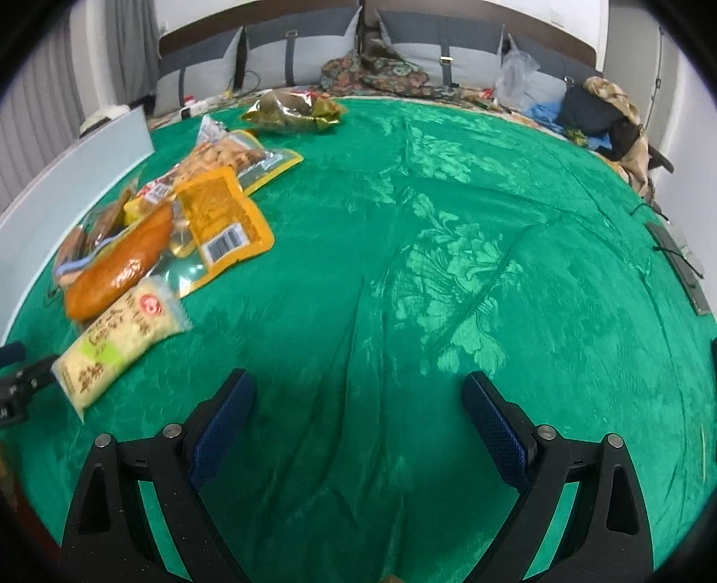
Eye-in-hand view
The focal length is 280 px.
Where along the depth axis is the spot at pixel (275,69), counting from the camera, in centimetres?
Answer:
87.3
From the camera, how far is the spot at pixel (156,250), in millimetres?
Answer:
144
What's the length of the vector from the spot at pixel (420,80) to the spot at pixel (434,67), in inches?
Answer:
7.7
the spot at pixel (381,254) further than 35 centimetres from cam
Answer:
no
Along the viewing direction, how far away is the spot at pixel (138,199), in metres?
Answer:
0.169
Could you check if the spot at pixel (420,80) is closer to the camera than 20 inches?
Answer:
no
